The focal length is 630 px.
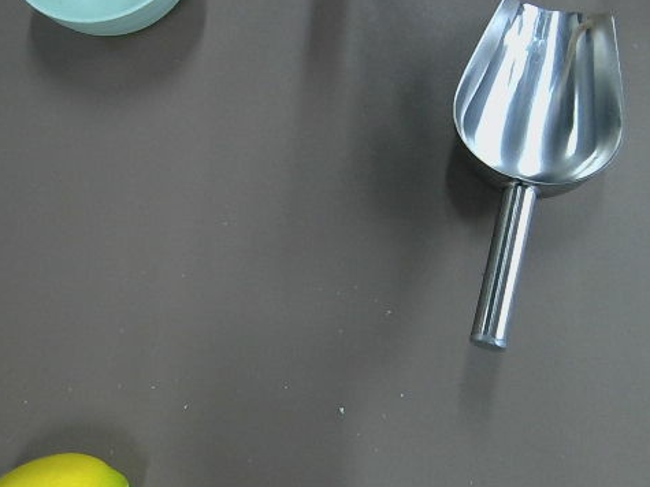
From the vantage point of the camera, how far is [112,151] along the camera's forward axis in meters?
0.43

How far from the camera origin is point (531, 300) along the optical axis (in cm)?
39.9

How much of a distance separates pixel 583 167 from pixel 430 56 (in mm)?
128

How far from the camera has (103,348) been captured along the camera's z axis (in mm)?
408

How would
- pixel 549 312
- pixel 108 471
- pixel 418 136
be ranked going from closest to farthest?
pixel 108 471
pixel 549 312
pixel 418 136

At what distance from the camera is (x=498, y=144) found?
38.9cm

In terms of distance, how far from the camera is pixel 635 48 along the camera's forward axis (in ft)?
1.40

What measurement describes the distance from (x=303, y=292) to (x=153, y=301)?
0.10 meters

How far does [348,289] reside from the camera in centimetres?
40.6

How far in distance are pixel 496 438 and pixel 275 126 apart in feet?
0.79

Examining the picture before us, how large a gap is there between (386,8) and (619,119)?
6.73 inches

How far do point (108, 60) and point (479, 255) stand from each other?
294mm

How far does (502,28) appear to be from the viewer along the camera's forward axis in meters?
0.41

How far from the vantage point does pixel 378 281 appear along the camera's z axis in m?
0.41

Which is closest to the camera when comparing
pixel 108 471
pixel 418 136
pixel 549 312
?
pixel 108 471

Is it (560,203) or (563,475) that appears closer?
(563,475)

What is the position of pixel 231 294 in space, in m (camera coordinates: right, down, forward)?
(-0.060, 0.033, 0.410)

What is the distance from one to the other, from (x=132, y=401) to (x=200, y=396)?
0.04m

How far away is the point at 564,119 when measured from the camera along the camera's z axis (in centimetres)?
39.4

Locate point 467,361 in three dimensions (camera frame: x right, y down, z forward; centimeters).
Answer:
(8.6, 7.1, 39.4)

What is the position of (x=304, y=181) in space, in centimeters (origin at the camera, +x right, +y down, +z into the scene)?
(-1.4, -4.2, 42.2)

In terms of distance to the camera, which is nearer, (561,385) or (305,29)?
(561,385)

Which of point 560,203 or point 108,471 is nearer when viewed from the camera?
point 108,471
